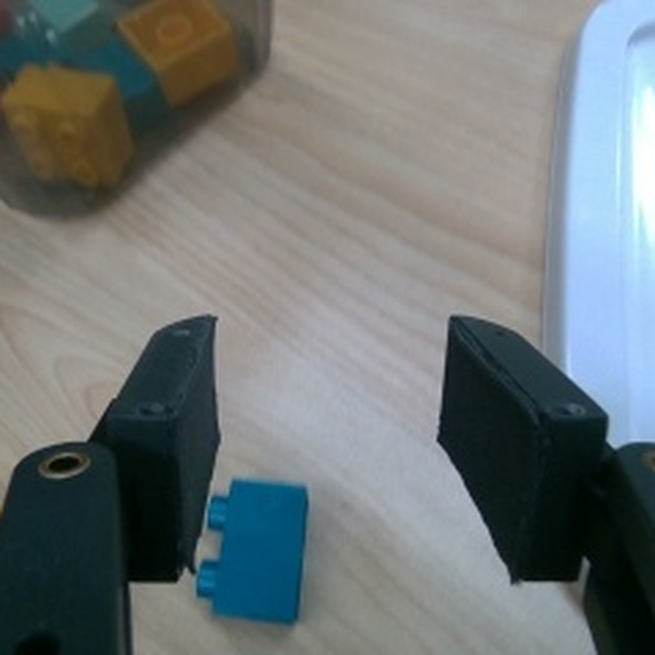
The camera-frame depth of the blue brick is 14.0 centimetres.
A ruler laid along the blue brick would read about 3.0 centimetres.
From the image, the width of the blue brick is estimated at 2.0 centimetres.
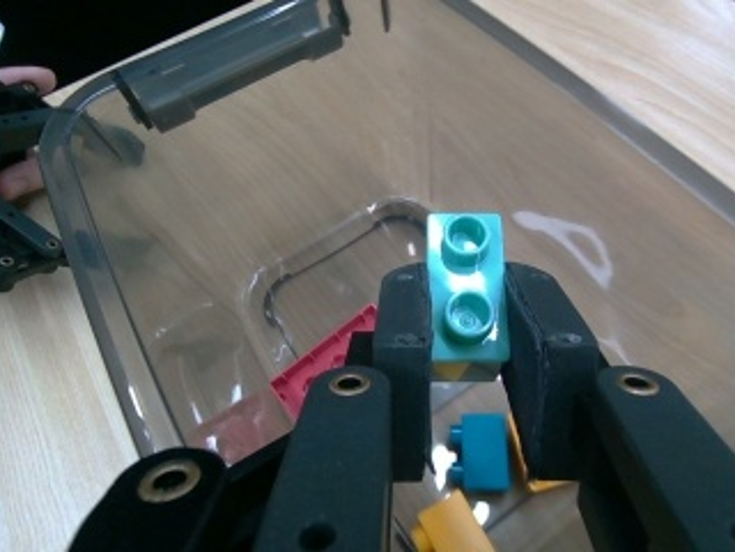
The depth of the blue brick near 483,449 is 21.3 centimetres.
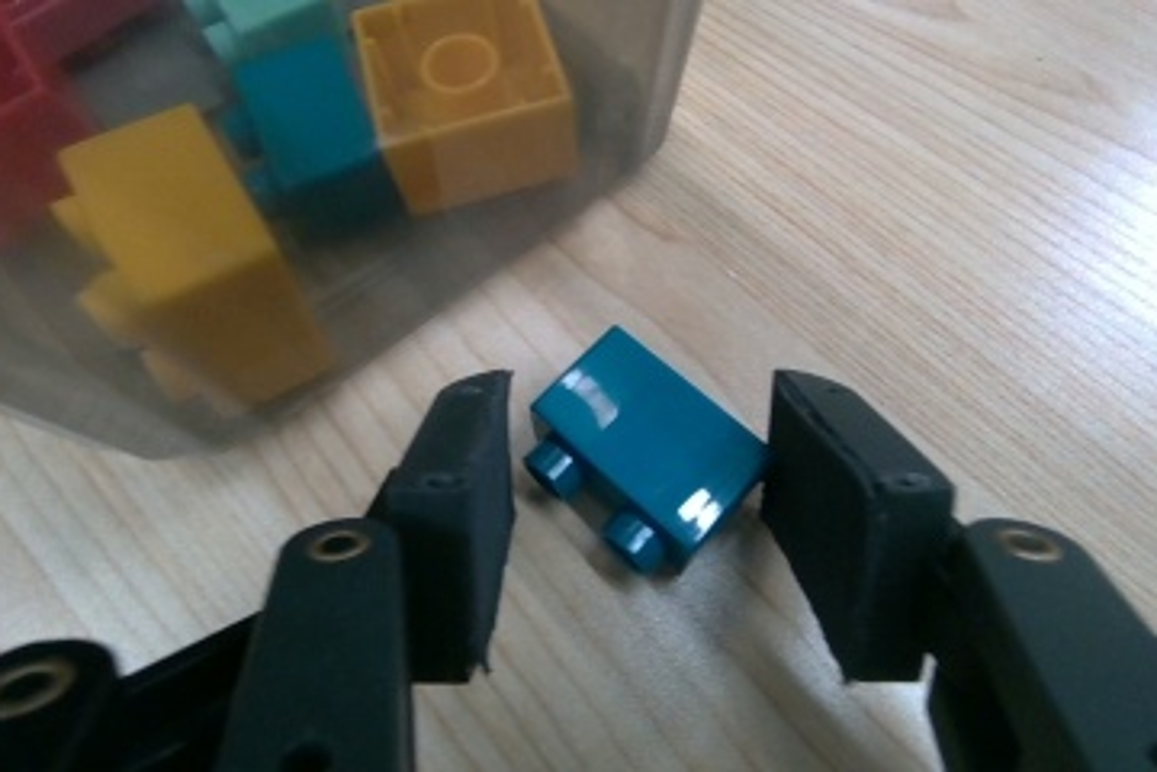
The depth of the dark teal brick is 8.8 centimetres.
